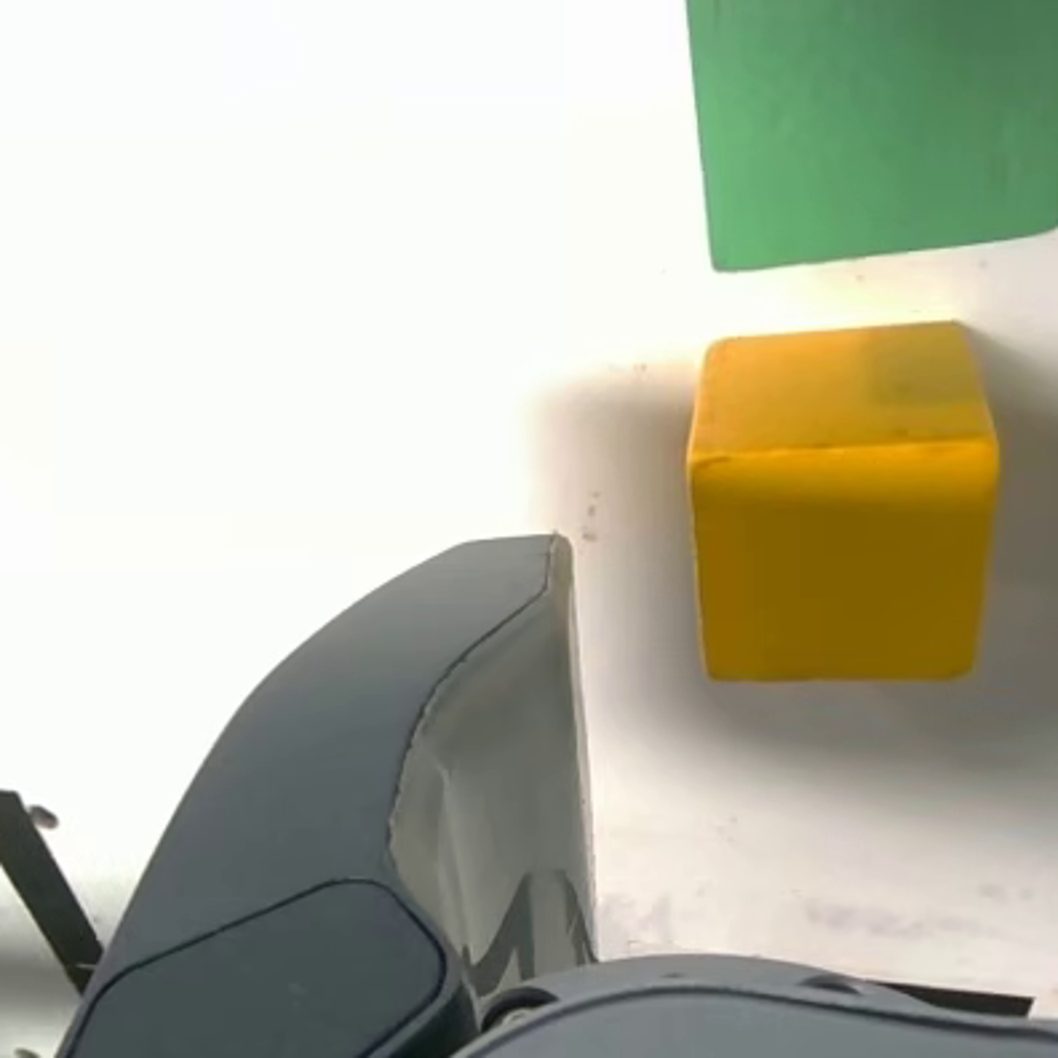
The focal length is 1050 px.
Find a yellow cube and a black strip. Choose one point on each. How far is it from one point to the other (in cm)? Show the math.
Yellow cube: at (842, 468), depth ≈ 13.8 cm
Black strip: at (17, 842), depth ≈ 29.7 cm
Offset across the image ≈ 20.8 cm
Depth offset = 29.7 − 13.8 = 15.9 cm
Distance = √(offset across the image² + depth offset²) = √(20.8² + 15.9²) = 26.2 cm
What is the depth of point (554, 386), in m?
0.181
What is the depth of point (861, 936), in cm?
25.8
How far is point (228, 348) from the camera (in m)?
0.188
